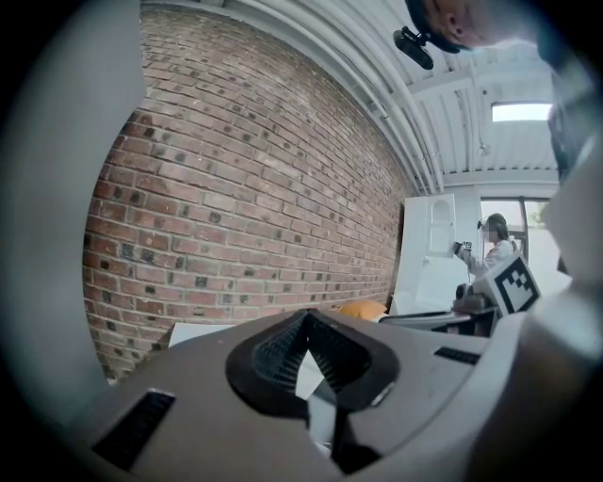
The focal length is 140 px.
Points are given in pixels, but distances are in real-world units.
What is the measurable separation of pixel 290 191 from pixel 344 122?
30.29 inches

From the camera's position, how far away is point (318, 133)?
0.71 meters

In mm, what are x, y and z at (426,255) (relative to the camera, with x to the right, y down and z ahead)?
(1247, 154, 1176)

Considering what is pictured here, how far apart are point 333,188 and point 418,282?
1.26 meters

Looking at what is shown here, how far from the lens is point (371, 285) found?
1.13 metres

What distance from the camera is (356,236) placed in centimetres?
94.8

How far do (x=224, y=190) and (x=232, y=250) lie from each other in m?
0.23

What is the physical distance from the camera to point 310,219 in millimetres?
705

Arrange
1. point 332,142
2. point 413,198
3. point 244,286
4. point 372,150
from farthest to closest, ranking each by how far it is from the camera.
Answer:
point 413,198
point 372,150
point 332,142
point 244,286

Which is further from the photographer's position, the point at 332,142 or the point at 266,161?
the point at 332,142

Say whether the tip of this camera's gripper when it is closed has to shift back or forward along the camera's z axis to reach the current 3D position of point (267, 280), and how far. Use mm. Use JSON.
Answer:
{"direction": "forward", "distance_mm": 474}

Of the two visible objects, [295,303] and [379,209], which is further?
[379,209]

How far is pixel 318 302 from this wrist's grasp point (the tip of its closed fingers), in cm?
73.0

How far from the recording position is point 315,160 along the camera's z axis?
0.70 metres

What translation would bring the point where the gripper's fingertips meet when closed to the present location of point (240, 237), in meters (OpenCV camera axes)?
(-0.244, -0.064, 0.403)

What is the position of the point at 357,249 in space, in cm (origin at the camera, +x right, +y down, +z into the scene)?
(38.2, 6.7, 96.4)

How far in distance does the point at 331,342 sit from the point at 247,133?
0.70 m

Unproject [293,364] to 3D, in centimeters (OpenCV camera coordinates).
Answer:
(-0.7, 8.5, 7.9)

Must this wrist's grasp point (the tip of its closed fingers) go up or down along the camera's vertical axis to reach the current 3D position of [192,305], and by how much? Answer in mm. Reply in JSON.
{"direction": "down", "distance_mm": 182}

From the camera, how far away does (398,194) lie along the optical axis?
1.45 meters

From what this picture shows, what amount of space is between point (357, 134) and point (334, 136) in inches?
13.39

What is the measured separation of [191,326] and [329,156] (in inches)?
41.46

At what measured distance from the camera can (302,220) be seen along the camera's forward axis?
2.223ft

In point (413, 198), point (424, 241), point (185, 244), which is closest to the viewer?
point (185, 244)

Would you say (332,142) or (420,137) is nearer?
(332,142)

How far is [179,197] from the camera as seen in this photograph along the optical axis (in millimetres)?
378

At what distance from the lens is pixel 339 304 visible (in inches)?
34.71
